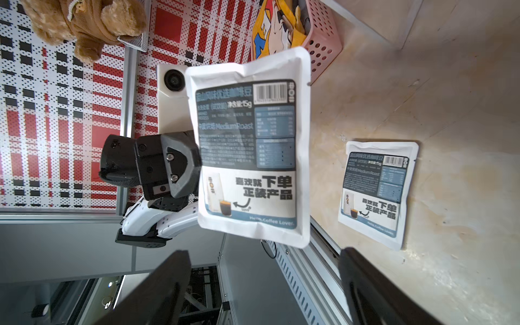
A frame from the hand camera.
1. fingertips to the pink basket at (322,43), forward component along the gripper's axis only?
32.0 cm
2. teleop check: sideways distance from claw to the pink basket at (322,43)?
Right by 10.6 cm
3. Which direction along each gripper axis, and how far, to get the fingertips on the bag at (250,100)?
Left by 0.9 cm, up by 6.7 cm and forward by 6.0 cm
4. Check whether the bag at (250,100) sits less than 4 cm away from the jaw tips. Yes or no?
No
